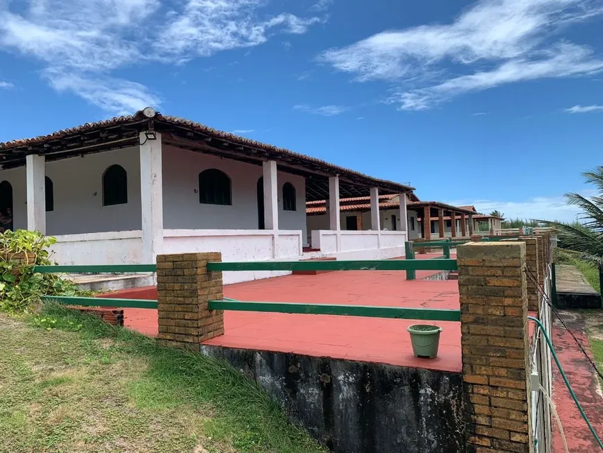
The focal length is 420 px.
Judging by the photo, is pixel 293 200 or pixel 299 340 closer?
pixel 299 340

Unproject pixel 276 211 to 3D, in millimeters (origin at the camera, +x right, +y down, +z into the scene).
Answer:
(-664, -400, 11133)

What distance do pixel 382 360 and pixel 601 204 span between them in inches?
679

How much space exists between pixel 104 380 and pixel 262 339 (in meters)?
1.43

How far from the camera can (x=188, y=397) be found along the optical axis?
11.4ft

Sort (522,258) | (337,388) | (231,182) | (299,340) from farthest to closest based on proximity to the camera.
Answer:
(231,182) → (299,340) → (337,388) → (522,258)

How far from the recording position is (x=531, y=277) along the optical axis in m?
4.97

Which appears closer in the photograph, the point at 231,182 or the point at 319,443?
the point at 319,443

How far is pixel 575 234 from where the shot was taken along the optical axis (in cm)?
1720

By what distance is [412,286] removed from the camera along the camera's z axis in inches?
338

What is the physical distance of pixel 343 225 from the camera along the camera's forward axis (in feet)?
94.5

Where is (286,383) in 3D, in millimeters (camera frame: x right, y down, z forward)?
(-128, 1342, 3633)

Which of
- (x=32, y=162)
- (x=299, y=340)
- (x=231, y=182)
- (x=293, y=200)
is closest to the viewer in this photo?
(x=299, y=340)

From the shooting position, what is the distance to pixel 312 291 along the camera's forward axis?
8.24m

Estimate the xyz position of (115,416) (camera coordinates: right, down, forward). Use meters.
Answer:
(-1.39, 1.41, 3.16)

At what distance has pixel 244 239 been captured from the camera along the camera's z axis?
33.2ft

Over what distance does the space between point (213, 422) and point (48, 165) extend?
37.2 feet

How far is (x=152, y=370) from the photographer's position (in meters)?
3.87

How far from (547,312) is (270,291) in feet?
20.1

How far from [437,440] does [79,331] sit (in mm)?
3788

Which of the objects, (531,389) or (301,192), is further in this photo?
(301,192)

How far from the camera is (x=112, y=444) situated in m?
2.89

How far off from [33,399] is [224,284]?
235 inches
